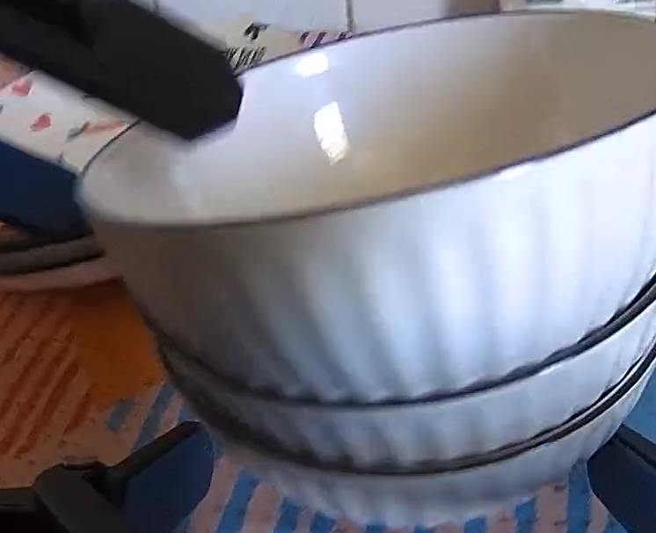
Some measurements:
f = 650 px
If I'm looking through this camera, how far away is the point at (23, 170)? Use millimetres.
It's roughly 138 millimetres from the lens.
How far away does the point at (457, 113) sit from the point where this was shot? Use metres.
The point at (457, 113) sits about 0.141 metres away.
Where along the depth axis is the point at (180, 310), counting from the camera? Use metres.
0.090 metres.
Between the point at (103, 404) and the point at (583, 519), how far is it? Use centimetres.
Around 14.9 centimetres.
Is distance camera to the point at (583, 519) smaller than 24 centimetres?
yes
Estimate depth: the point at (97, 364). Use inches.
The depth is 8.6 inches.
